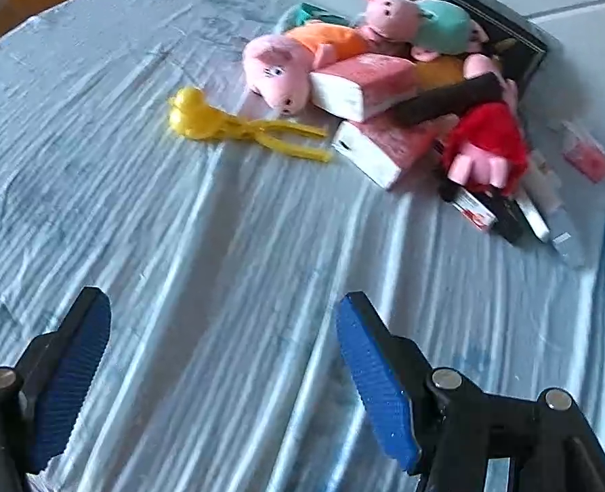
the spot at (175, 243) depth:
36.2 centimeters
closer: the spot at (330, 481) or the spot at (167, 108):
the spot at (330, 481)
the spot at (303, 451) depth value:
30.2 centimeters
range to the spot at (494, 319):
44.0 centimeters
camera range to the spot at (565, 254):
52.1 centimeters
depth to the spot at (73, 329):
8.8 centimeters
